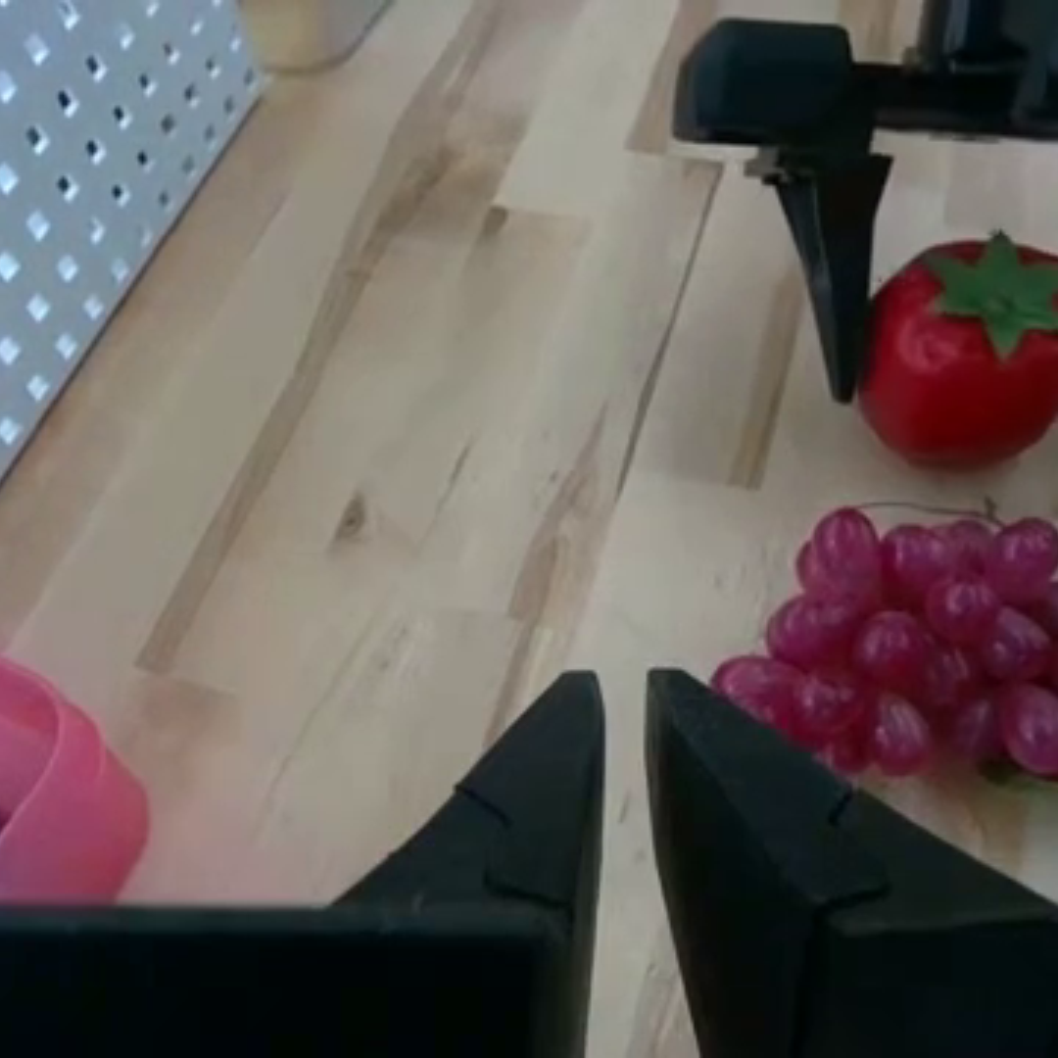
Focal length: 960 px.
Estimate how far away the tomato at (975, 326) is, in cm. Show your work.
Actual span ≈ 6.4 cm
Edge pixels: (957, 465), (987, 243)
Span in pixels = sqrt((987 - 957)^2 + (465 - 243)^2) = 224 px
Depth = focal length * actual span / span in pixels = 960 * 6.4 / 224 = 27.4 cm
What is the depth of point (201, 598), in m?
0.308
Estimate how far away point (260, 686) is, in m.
0.291
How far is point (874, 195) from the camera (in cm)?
26.1
